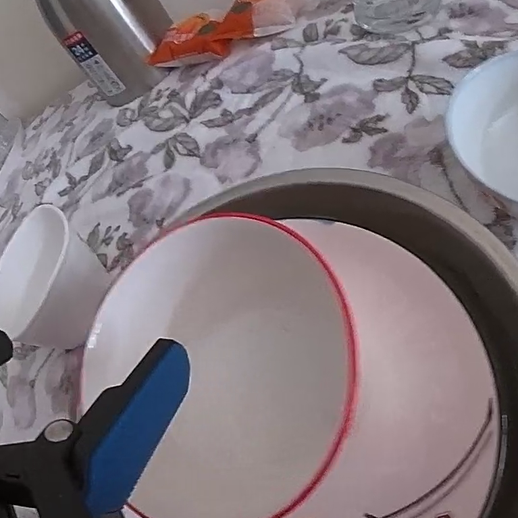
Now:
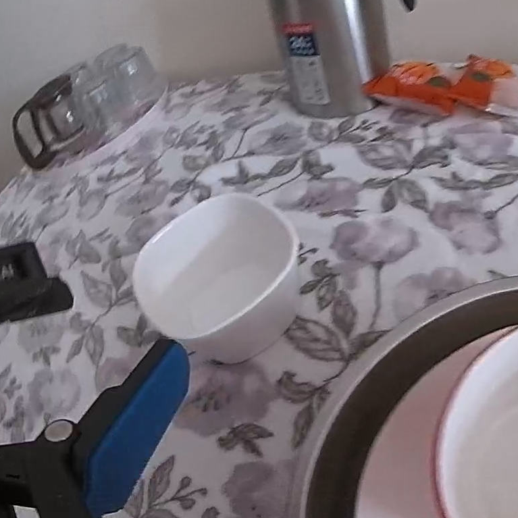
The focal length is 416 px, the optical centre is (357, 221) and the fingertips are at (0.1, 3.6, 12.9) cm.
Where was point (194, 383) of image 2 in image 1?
[58, 373]
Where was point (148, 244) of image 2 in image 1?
out of view
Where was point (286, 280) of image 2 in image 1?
[65, 267]
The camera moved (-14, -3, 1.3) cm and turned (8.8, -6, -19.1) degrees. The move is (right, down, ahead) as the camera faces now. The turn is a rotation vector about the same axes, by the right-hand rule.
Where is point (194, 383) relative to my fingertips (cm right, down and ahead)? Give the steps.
In image 1: (58, 373)
Lens distortion: too large to triangulate
Depth by eye ≈ 25.7 cm
Right of the camera ≈ -11.3 cm
Down from the camera ≈ 11.2 cm
Offset = (right, down, depth) - fingertips = (-11.3, 11.2, 25.7) - (0.1, 3.6, 12.9) = (-11.4, 7.6, 12.8) cm
Between the fingers? no
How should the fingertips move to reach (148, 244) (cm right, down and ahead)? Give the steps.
In image 1: out of view, so can't triangulate
Depth by eye ≈ 26.9 cm
Right of the camera ≈ -14.8 cm
Down from the camera ≈ 1.6 cm
Offset = (right, down, depth) - fingertips = (-14.8, 1.6, 26.9) - (0.1, 3.6, 12.9) = (-14.9, -2.0, 14.0) cm
Between the fingers? no
